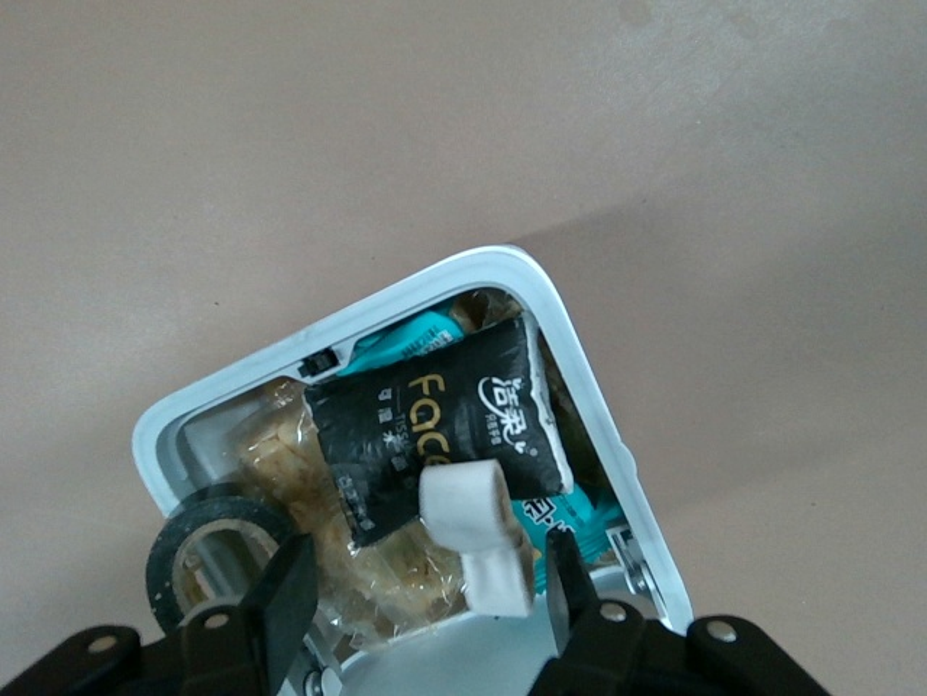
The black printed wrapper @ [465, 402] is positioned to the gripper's right.
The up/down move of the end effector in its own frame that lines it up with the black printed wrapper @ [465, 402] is 5 centimeters up.
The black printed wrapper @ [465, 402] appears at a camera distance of 16 centimeters.
